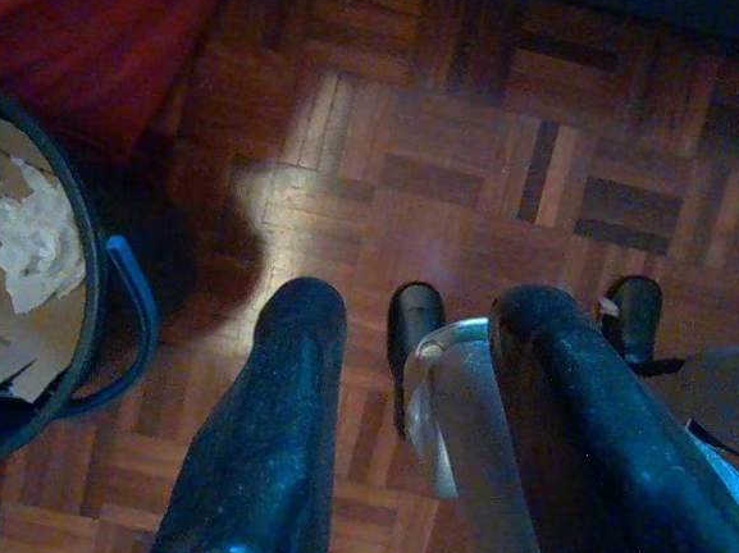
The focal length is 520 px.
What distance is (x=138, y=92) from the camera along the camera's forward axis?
0.56 m

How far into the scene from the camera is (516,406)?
8.8 cm

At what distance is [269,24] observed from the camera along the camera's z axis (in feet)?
2.07

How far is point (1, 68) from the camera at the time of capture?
411 mm

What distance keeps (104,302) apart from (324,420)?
350 millimetres

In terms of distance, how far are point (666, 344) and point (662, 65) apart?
0.35m

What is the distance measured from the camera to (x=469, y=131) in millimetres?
643

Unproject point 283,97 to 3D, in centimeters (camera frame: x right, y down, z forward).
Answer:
(-10.5, -21.8, 63.8)

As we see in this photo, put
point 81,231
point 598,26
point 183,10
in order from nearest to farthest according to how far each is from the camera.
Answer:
point 81,231, point 183,10, point 598,26

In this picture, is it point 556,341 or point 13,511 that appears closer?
point 556,341

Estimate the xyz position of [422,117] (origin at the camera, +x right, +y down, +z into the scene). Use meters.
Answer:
(0.065, -0.197, 0.642)

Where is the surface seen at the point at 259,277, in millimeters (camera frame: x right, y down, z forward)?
(-140, 2, 660)

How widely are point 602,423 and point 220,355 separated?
654mm

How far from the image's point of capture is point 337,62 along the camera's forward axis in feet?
2.08

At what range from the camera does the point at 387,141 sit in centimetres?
64.4

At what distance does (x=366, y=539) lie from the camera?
692 millimetres

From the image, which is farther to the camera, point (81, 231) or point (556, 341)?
point (81, 231)

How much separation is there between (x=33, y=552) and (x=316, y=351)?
855 mm

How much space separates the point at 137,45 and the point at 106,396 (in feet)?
1.12

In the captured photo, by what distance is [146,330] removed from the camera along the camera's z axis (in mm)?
409

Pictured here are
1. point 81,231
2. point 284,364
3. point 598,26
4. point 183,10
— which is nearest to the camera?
point 284,364

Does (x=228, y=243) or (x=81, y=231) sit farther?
(x=228, y=243)

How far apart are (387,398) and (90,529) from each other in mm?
439
